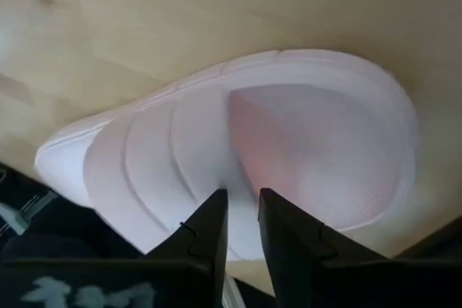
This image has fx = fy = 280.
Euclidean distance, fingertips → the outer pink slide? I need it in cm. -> around 4.1 cm
